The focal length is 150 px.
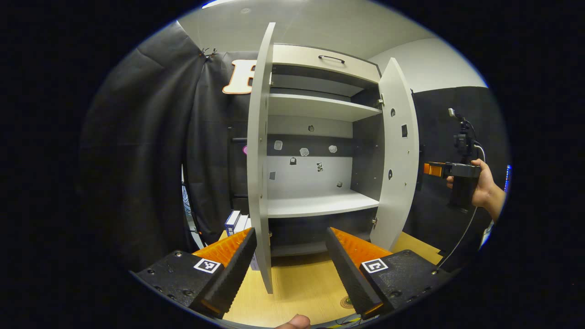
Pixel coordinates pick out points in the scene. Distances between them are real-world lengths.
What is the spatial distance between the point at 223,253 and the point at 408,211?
20.16 inches

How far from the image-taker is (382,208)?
1.563 ft

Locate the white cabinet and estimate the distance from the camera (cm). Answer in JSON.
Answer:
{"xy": [316, 205], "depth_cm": 52.8}

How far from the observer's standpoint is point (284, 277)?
408 millimetres

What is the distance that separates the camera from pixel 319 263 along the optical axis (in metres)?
0.494

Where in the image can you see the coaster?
(348, 302)

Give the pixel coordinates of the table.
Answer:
(297, 283)

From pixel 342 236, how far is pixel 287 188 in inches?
23.84

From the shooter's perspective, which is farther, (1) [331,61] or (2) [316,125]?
(2) [316,125]

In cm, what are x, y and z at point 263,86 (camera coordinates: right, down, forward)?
(-4.1, -13.8, 18.6)

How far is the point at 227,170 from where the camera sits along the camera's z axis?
73.1cm

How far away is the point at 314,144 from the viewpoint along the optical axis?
2.370 feet

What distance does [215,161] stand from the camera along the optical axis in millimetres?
705

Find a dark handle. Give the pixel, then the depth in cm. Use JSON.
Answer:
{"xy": [332, 58], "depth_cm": 42.0}

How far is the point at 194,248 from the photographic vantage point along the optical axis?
60.9 cm

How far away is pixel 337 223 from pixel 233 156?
674 mm

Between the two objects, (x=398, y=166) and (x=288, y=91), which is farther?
(x=288, y=91)

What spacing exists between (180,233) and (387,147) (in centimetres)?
105.7

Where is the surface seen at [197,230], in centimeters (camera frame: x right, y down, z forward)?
(-56.5, 44.0, 66.7)

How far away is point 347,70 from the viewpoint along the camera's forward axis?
43.4cm
